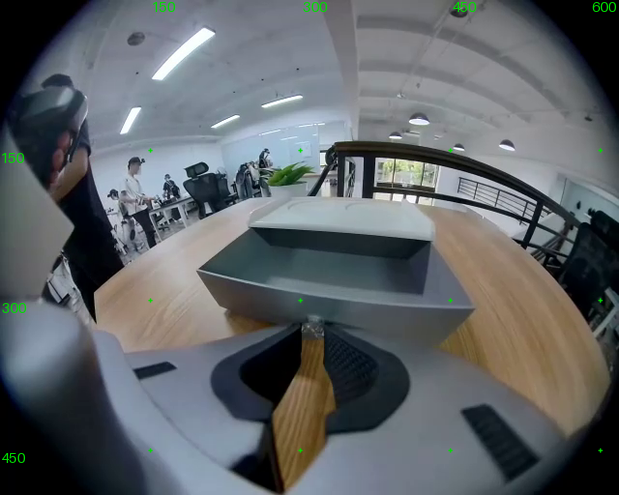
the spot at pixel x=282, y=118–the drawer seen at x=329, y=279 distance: 582 centimeters
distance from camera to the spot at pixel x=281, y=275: 19 centimeters
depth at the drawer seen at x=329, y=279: 19 centimeters
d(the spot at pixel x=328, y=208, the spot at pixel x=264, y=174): 30 centimeters
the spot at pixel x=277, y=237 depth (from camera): 24 centimeters
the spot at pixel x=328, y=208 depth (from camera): 23 centimeters
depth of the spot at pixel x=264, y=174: 41 centimeters
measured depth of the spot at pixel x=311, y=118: 375 centimeters
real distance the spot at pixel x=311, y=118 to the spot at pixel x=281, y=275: 563 centimeters
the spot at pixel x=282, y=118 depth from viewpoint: 379 centimeters
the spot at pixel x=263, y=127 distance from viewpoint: 398 centimeters
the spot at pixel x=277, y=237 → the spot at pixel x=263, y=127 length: 588 centimeters
